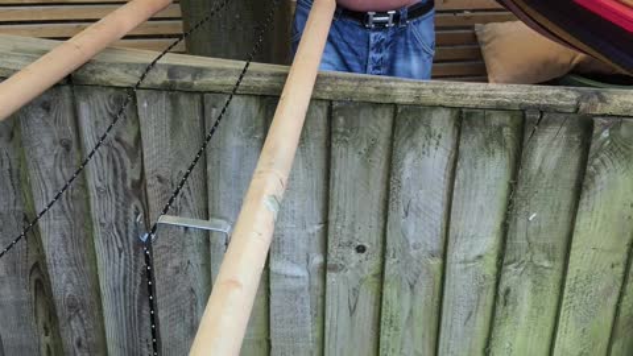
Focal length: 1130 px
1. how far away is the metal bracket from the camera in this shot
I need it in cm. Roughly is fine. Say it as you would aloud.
one hundred eighty-three centimetres
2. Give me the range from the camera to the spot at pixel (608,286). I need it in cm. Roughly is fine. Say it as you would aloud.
one hundred ninety-eight centimetres
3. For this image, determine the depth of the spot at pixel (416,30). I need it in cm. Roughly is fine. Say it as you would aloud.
two hundred twenty-six centimetres
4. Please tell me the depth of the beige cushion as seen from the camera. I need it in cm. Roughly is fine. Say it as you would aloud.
three hundred fourteen centimetres
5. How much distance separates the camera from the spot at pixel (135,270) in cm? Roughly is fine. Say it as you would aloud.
two hundred one centimetres
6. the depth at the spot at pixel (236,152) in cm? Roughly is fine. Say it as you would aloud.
one hundred ninety-two centimetres
